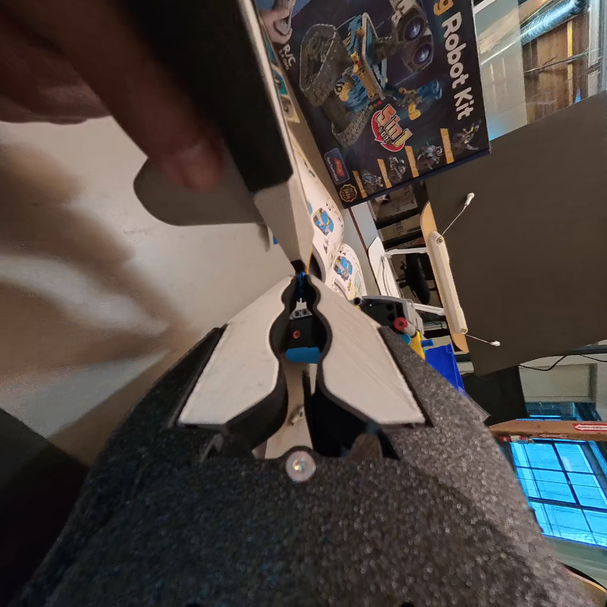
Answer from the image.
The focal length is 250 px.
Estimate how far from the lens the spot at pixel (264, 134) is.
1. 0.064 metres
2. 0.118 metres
1
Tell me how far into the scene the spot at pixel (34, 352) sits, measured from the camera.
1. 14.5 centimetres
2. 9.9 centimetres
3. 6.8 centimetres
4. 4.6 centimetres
2
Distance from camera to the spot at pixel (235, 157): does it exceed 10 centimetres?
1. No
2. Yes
1
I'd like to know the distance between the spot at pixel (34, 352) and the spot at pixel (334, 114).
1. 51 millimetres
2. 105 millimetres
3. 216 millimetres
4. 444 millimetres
4
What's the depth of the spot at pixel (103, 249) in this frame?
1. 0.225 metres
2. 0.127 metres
2
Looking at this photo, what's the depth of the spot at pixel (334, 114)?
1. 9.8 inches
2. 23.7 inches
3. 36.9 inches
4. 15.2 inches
4
